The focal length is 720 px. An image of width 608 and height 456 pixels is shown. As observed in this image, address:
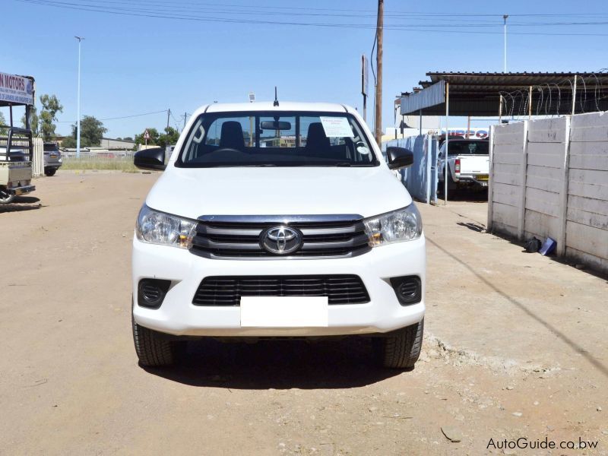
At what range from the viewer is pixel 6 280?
25.3 feet

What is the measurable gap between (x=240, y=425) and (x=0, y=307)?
11.8ft

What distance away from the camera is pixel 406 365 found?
4.52 meters

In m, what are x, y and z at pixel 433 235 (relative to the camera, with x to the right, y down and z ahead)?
(2.13, 0.12, 11.88)

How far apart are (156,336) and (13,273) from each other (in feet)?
15.0

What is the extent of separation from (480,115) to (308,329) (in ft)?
94.3

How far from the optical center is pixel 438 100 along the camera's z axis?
19.5m

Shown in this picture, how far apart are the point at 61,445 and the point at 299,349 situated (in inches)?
82.6

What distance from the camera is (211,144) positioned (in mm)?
5398

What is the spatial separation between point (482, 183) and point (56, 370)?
16.2 m

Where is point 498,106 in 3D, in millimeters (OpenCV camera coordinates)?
(7500, -4682, 27859)

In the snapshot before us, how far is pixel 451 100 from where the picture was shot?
26.4m

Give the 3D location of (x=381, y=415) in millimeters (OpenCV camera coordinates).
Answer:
(413, 994, 3826)

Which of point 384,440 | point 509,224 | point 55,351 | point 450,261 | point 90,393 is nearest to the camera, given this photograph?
point 384,440

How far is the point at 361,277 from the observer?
3.85 m

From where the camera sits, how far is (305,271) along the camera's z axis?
3801mm

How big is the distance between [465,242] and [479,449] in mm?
7731

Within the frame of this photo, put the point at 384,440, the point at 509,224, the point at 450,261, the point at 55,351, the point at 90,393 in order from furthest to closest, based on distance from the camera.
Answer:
the point at 509,224, the point at 450,261, the point at 55,351, the point at 90,393, the point at 384,440

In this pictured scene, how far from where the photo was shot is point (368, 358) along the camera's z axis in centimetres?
495

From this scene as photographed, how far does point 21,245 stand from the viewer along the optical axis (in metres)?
10.6

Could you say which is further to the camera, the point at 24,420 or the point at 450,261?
the point at 450,261

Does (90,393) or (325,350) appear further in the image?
(325,350)

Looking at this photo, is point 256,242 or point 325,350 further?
point 325,350
